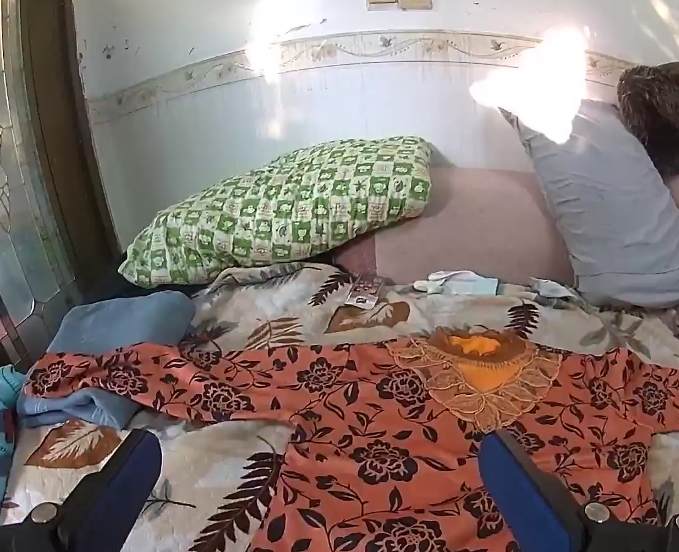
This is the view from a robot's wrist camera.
Depth comparison between the spot at (x=472, y=38) and the spot at (x=607, y=474): which is farther? Answer in a sentence.
Looking at the spot at (x=472, y=38) and the spot at (x=607, y=474), the one further back is the spot at (x=472, y=38).
Which one's nearer, the spot at (x=355, y=21) or the spot at (x=555, y=111)? Answer in a sentence.
Of the spot at (x=355, y=21) and the spot at (x=555, y=111), the camera is closer to the spot at (x=555, y=111).
What depth does the camera see the spot at (x=562, y=136) at? Answer in a sentence.
Looking through the camera, the spot at (x=562, y=136) is about 71.3cm away.
Tell me how far into the scene the spot at (x=308, y=85) sits, measured from the camera. Answer in a sentence.
Seen from the camera, the spot at (x=308, y=85) lies at a depth of 98.4cm.
How far into the scene is the spot at (x=395, y=518), counting from the camera? Answer in a sentence.
From the lens, the spot at (x=395, y=518) is about 31.1cm away.
